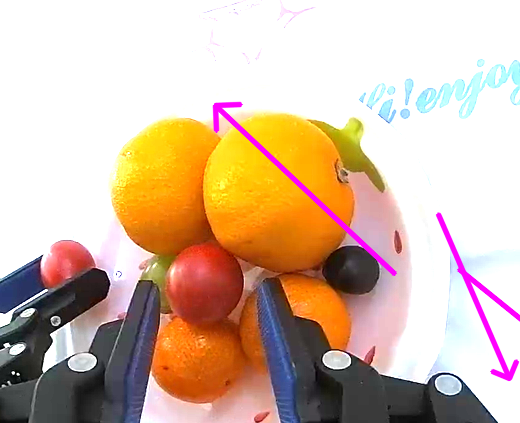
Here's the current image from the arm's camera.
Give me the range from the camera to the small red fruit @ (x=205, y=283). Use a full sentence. In this image, the depth of the small red fruit @ (x=205, y=283) is roughly 5.5 inches.
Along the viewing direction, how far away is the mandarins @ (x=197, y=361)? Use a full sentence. The camera depth at the mandarins @ (x=197, y=361) is 5.7 inches.
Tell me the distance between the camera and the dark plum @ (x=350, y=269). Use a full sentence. In this image, the depth of the dark plum @ (x=350, y=269) is roughly 5.6 inches.
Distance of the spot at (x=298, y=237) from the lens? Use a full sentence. The distance from the camera to the spot at (x=298, y=237) is 5.2 inches.
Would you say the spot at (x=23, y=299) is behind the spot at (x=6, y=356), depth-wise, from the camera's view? yes
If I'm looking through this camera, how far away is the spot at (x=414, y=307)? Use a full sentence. Relative to the camera, the spot at (x=414, y=307) sits at a depth of 5.1 inches.
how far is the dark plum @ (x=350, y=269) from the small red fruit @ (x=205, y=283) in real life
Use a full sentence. The distance of the small red fruit @ (x=205, y=283) from the dark plum @ (x=350, y=269) is about 2.2 inches.
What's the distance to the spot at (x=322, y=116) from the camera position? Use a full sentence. The camera is separated from the spot at (x=322, y=116) by 6.4 inches.
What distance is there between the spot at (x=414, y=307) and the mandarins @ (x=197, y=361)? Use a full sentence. The straight-line distance between the spot at (x=414, y=307) and the mandarins @ (x=197, y=361) is 3.4 inches.
